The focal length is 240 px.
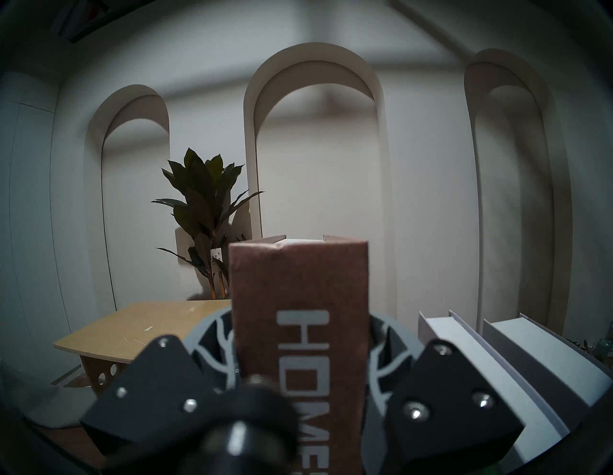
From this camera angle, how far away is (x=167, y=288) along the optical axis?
160.8cm

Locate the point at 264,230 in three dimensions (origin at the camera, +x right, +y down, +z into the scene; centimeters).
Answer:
(-25.4, -4.1, 153.0)

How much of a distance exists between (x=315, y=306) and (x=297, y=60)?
1733 mm

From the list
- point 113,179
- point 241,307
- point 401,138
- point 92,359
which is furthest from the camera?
point 113,179

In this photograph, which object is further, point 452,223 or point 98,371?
point 452,223

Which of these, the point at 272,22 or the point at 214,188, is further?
the point at 272,22

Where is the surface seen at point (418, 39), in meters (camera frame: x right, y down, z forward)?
(0.685, -1.173, 1.161)

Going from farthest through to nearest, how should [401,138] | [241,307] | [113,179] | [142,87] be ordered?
[113,179]
[142,87]
[401,138]
[241,307]

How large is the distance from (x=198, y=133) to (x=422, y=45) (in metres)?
1.431

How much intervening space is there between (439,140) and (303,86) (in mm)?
892

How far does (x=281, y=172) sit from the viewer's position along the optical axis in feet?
4.876

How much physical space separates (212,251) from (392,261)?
1.028 m

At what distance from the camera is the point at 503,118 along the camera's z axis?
1305mm

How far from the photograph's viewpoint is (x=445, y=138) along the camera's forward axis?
1.193 m

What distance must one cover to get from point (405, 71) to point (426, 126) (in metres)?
0.342

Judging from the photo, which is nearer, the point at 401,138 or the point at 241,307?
the point at 241,307

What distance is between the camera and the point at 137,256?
1.620 m

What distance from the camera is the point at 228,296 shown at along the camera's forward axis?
1289mm

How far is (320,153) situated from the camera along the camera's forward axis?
144.9 centimetres

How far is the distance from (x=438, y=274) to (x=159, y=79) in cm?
210.2

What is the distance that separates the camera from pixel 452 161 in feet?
3.931

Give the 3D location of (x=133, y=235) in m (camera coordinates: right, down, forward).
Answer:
(-1.255, -0.005, 1.611)

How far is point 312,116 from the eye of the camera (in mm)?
1437
